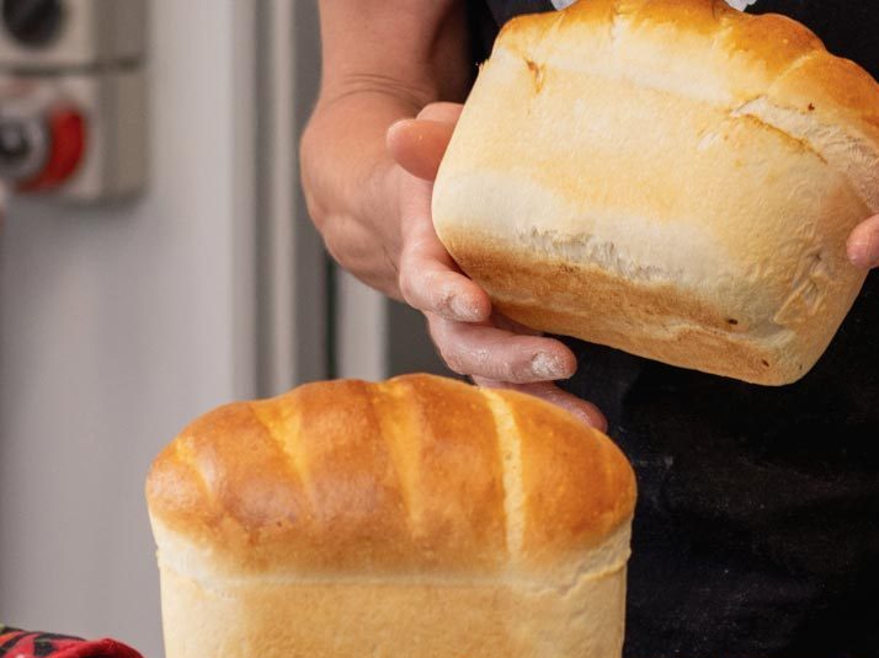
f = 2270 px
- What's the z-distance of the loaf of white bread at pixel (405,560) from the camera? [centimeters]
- Estimated at 92.5cm.
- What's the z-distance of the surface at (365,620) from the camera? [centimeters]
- Estimated at 93.5cm.
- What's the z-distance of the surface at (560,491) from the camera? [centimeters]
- Estimated at 92.4cm.
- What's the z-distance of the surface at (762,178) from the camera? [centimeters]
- Estimated at 104.3cm.
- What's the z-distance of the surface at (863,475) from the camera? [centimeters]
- Estimated at 137.1cm.
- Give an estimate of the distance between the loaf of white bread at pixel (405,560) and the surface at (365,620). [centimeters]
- They're about 3.2cm apart.
